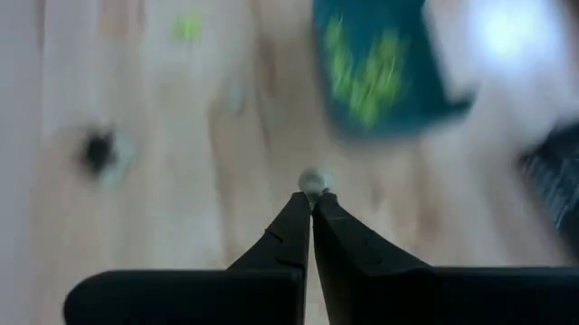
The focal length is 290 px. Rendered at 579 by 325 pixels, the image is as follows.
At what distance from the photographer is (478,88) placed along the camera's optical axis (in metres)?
0.276

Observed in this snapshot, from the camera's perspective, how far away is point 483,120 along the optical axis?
26.6cm

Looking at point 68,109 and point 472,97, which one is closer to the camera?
point 68,109

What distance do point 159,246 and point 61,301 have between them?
2.83 inches

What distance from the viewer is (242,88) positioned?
254 millimetres

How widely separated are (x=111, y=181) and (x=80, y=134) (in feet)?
0.157

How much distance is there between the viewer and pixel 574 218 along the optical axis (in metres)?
0.236

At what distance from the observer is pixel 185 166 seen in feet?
0.761

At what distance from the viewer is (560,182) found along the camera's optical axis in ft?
0.794

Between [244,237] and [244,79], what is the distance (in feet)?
0.438

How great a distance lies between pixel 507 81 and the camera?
0.280 m

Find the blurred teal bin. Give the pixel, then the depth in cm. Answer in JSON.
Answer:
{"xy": [380, 62], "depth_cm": 26.4}

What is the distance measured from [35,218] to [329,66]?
25.8cm

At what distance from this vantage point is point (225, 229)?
0.728 ft

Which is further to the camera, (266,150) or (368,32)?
(368,32)

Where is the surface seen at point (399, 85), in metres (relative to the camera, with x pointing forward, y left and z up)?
(0.259, -0.099, 0.066)

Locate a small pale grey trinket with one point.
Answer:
[311, 181]

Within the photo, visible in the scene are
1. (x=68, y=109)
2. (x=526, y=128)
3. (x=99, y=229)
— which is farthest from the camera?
(x=526, y=128)

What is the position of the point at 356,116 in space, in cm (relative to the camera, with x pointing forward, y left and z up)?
(24.6, -5.8, 3.6)
